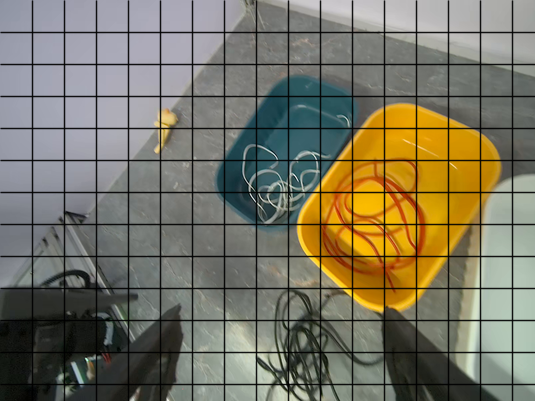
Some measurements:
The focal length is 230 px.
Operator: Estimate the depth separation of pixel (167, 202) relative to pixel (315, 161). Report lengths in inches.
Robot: 4.1 inches
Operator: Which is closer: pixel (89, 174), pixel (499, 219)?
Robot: pixel (499, 219)
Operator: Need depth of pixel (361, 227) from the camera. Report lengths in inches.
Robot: 13.1 inches
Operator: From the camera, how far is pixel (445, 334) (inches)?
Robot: 10.6 inches
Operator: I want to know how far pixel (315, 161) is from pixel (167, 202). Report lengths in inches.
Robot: 12.7 inches
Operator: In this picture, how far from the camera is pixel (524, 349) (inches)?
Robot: 9.5 inches
